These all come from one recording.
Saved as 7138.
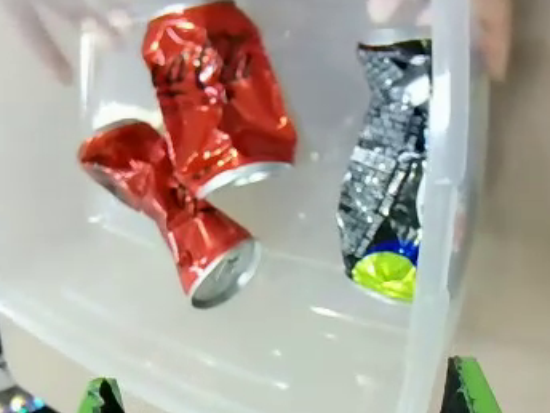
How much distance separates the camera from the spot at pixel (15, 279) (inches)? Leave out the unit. 14.8
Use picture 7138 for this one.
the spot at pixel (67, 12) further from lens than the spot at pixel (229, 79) yes
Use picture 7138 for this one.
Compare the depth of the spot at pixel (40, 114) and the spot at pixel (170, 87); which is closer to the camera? spot at pixel (170, 87)
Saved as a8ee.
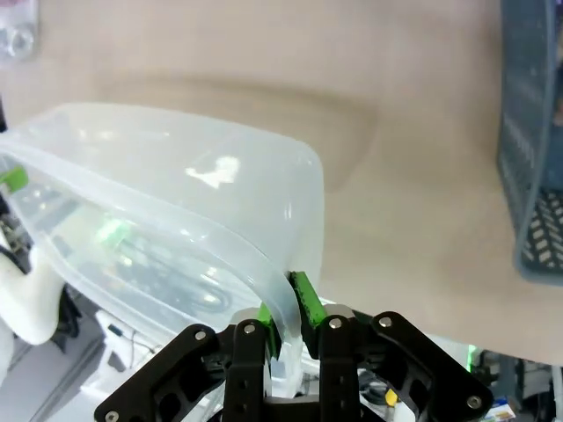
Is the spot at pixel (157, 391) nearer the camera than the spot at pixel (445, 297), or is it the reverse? spot at pixel (157, 391)
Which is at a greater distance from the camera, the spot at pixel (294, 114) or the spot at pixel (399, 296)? spot at pixel (399, 296)
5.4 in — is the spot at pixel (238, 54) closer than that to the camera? no
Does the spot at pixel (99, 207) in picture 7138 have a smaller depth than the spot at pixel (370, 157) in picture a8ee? no
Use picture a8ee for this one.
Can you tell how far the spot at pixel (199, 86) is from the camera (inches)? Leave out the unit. 12.1
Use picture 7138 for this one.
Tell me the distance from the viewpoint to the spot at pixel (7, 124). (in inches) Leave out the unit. 14.3
